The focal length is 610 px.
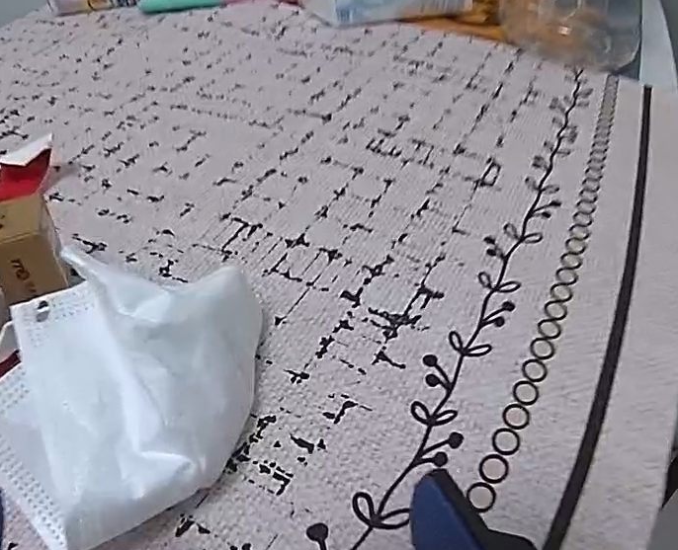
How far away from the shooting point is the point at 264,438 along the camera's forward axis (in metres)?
0.197

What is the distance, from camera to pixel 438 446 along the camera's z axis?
19.7cm

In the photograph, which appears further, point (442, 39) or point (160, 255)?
point (442, 39)

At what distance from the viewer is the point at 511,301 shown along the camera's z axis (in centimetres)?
24.7

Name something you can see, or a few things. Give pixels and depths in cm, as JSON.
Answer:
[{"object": "small brown carton", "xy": [27, 259], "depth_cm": 21.5}, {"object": "white face mask", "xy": [125, 407], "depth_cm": 16.4}]

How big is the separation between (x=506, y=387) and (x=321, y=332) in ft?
0.242

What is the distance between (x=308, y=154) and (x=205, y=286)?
152mm

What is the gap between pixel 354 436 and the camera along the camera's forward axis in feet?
0.655

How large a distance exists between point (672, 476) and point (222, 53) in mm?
818

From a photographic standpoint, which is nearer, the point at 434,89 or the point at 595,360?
the point at 595,360

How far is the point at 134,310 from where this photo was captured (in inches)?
6.90

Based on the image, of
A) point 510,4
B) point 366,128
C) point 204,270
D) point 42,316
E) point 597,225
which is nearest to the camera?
point 42,316

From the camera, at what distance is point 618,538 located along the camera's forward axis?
0.562ft

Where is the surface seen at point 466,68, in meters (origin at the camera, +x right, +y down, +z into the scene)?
(0.098, -0.149, 0.420)

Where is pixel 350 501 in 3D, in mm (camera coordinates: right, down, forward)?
(5, 70, 182)

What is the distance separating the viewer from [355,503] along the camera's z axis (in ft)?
0.596

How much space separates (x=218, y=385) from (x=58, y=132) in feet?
0.874

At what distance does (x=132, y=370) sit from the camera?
16.8 centimetres
